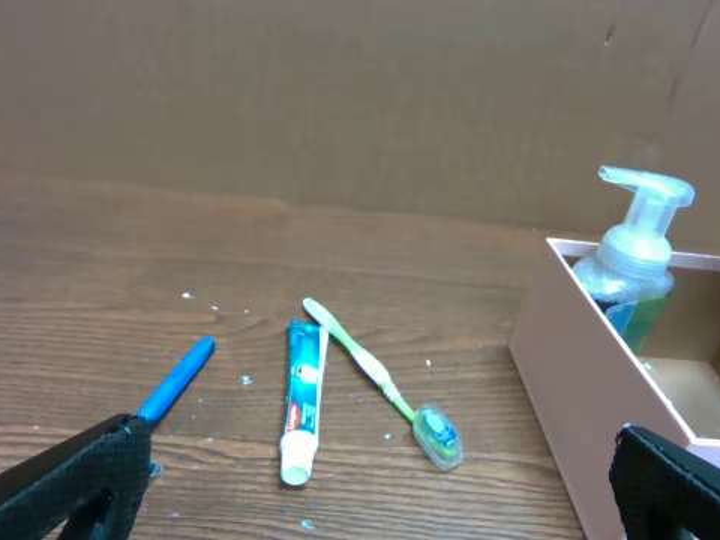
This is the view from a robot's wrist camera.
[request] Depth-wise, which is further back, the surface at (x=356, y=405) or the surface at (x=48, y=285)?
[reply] The surface at (x=48, y=285) is further away.
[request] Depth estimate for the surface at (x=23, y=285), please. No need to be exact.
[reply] It's 40 cm away.
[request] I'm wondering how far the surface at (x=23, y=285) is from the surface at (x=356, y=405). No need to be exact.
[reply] Approximately 29 cm.
